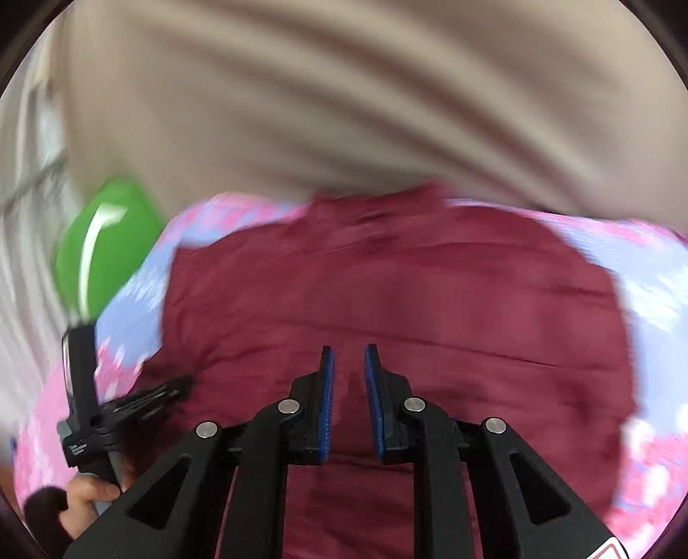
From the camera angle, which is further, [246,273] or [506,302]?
[246,273]

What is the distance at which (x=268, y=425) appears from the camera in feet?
0.214

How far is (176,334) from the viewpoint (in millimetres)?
265

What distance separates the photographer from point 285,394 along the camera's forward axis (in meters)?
0.187

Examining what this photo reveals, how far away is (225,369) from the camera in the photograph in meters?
0.217

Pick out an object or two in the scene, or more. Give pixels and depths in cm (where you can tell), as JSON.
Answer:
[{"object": "jacket", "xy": [409, 301], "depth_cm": 20.2}, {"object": "cushion", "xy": [108, 245]}]

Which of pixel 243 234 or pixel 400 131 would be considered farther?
pixel 243 234

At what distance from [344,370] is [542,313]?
149 millimetres

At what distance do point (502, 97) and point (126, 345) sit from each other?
663 millimetres

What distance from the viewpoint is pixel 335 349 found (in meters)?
0.200

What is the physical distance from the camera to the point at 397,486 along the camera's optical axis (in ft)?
0.418

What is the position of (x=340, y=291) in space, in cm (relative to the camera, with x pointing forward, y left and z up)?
(23.8, 0.5, -0.1)

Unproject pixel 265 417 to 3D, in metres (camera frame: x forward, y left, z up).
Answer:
(0.068, 0.024, -0.037)

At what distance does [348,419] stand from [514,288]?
0.493ft

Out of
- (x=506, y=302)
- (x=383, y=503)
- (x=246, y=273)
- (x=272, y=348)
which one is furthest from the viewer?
(x=246, y=273)

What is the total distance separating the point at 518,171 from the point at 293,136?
8.77 inches

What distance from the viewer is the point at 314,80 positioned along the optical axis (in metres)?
0.173

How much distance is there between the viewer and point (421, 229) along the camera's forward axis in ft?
0.773
